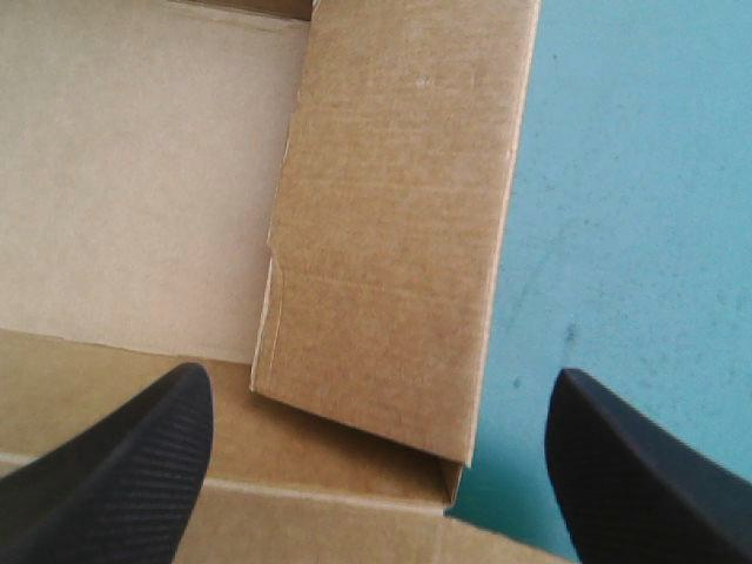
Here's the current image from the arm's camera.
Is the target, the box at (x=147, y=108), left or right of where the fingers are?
Left.
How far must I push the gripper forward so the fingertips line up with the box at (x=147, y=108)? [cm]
About 21 cm.
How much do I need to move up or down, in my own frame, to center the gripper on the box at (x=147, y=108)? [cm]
Up: 4 cm.
